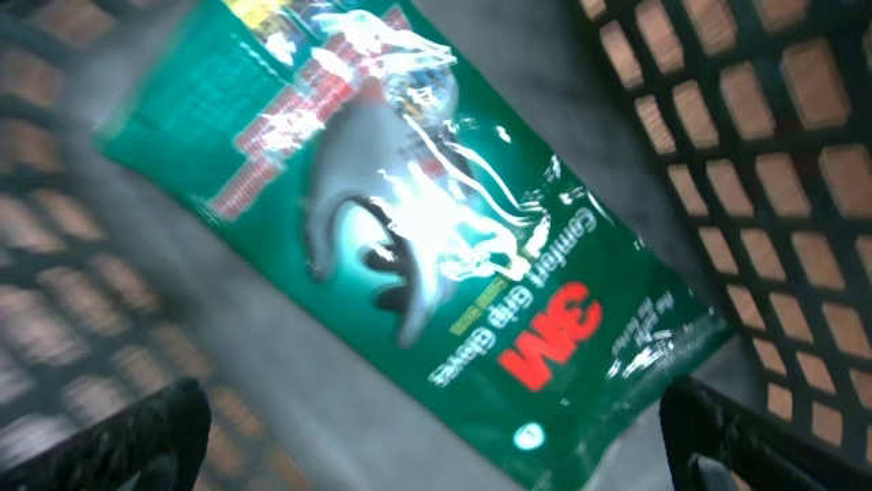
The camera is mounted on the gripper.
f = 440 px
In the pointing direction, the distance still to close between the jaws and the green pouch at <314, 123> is 15 centimeters.
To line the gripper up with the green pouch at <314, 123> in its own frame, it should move 6 centimeters left and 3 centimeters up.
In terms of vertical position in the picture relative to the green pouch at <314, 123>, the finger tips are further down.
